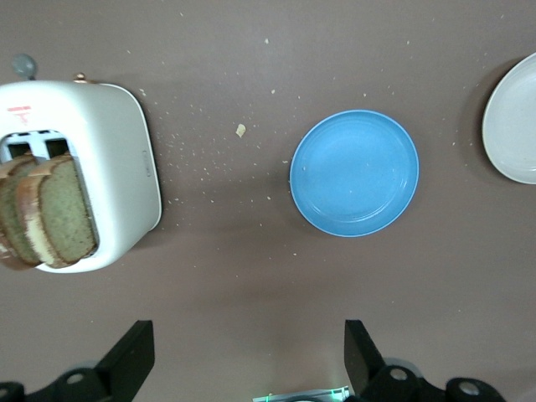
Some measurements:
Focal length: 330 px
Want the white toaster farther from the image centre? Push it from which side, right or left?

Right.

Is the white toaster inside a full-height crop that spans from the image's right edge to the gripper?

No.

